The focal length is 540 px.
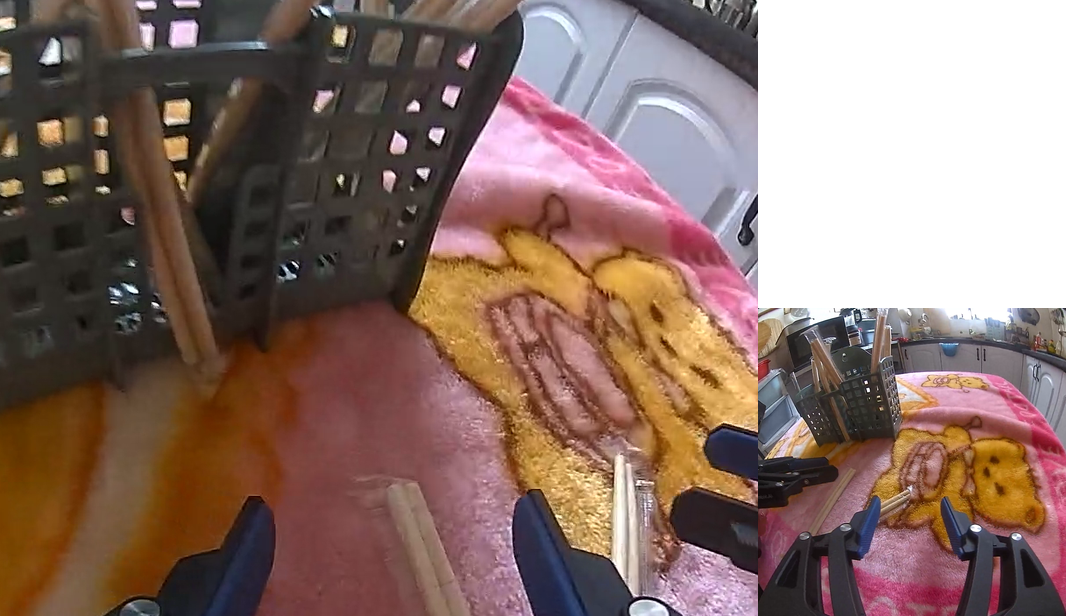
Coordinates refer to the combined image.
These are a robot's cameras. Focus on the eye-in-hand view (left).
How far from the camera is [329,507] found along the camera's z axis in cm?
13.8

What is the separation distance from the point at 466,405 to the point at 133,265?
0.114m

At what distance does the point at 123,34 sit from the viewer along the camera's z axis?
0.096 meters

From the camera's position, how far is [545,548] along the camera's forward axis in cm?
9.4

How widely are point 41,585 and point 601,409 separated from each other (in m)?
0.197

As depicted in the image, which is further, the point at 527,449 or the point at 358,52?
the point at 527,449

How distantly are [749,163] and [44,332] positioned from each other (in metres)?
0.674

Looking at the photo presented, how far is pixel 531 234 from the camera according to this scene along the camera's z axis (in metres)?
0.276

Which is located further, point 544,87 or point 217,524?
point 544,87

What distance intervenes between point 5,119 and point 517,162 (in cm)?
31.3

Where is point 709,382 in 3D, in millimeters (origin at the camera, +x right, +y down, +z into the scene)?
(165, 33, 232)

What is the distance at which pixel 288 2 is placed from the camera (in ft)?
0.337

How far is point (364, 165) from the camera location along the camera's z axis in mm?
149

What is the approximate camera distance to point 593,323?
0.232 m

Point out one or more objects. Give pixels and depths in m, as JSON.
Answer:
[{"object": "dark grey slotted utensil basket", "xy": [141, 207], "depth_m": 0.118}, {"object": "pink bear blanket", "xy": [352, 417], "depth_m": 0.162}]

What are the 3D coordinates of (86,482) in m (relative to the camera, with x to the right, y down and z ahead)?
(-0.078, 0.044, 0.123)

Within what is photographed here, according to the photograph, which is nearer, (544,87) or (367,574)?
(367,574)

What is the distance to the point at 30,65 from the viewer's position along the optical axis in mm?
77
